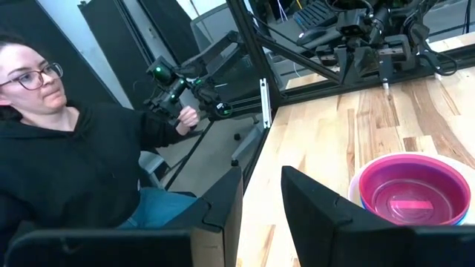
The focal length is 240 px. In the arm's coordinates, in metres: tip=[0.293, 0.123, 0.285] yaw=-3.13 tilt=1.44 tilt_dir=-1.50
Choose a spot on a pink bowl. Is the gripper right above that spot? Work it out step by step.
Pink bowl: pixel (414, 191)
Spot straight below the gripper: below the image
Error right in the image ≈ 0.143 m
Error up in the image ≈ 0.177 m
Image right, in the arm's axes = (cos(yaw), sin(yaw)) = (cos(-3.13), sin(-3.13)) = (-1.000, -0.012)
Image up, in the arm's axes = (-sin(yaw), cos(yaw)) = (0.012, -1.000)
Move = error right × image right + error up × image up = 0.143 × (-1.000, -0.012) + 0.177 × (0.012, -1.000) = (-0.141, -0.179) m
Target = tip + move = (0.293, 0.123) + (-0.141, -0.179) = (0.152, -0.056) m
Distance to move = √((-0.141)² + (-0.179)²) = 0.228 m
Lined up (within 0.02 m)? 0.228 ≥ 0.02, so no
